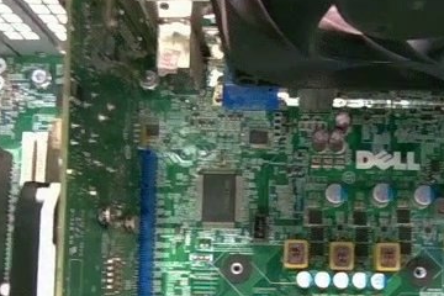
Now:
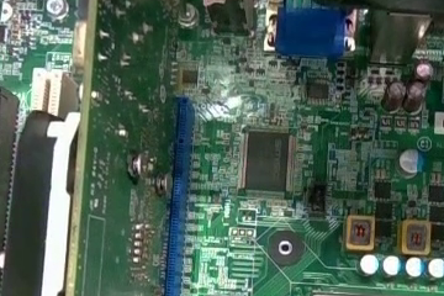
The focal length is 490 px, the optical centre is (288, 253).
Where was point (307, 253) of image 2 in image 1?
[255, 272]
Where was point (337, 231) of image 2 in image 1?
[279, 252]
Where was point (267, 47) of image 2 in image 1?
[215, 103]
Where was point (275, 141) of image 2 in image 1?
[225, 180]
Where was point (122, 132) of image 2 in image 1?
[93, 192]
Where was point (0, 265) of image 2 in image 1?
[2, 294]
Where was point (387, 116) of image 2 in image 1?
[317, 156]
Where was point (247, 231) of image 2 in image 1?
[205, 256]
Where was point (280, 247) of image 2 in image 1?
[232, 268]
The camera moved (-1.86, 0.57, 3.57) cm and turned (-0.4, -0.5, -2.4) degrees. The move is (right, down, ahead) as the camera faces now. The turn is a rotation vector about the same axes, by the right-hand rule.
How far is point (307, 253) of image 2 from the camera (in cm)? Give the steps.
Match in image 1: (255, 272)
Lens distortion: small
Without the rotation = (255, 272) rotated by (0.4, 0.5, 2.4) degrees = (259, 267)
Parallax in x = 259 − 307 = -48 px
Pixels from centre = 259 − 288 = -29 px
Depth = (focal length × move right − pixels from centre × move ahead) ÷ parallax = (490 × (-1.86) − (-29) × 3.57) ÷ (-48) = (-911.4 − (-103.53)) ÷ (-48) = -807.87 ÷ (-48) = 16.8 cm
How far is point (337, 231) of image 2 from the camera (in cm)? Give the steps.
Match in image 1: (279, 252)
Lens distortion: small
Without the rotation = (279, 252) rotated by (0.4, 0.5, 2.4) degrees = (283, 248)
Parallax in x = 283 − 337 = -54 px
Pixels from centre = 283 − 288 = -5 px
Depth = (focal length × move right − pixels from centre × move ahead) ÷ parallax = (490 × (-1.86) − (-5) × 3.57) ÷ (-54) = (-911.4 − (-17.85)) ÷ (-54) = -893.55 ÷ (-54) = 16.5 cm
